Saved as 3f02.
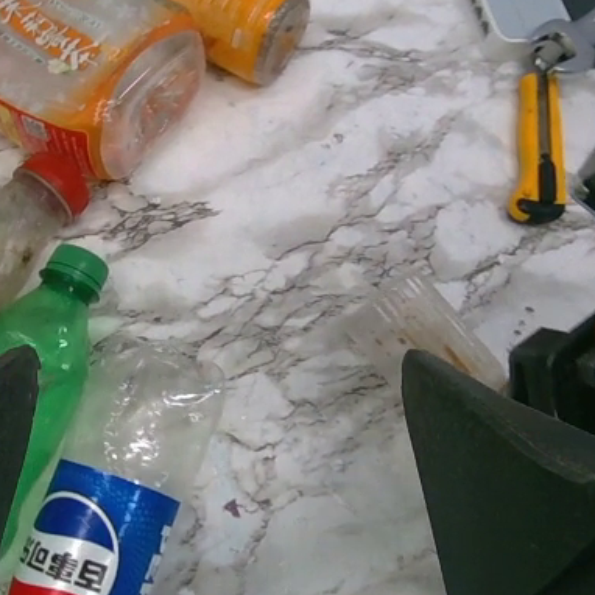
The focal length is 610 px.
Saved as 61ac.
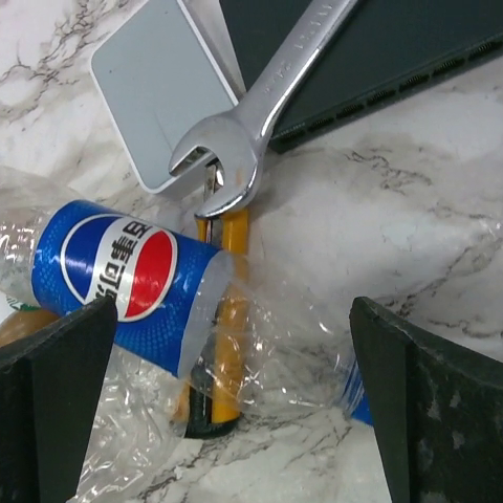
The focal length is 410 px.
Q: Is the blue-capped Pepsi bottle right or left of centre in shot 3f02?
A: left
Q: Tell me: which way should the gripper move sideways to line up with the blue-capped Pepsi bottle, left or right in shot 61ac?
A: left
